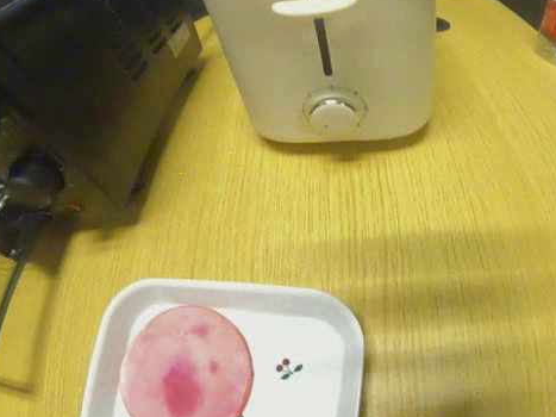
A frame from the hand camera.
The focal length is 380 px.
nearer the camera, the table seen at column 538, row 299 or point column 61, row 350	the table seen at column 538, row 299
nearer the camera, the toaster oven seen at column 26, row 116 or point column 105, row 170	the toaster oven seen at column 26, row 116
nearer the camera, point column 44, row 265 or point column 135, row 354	point column 135, row 354
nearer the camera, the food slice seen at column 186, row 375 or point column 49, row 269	the food slice seen at column 186, row 375
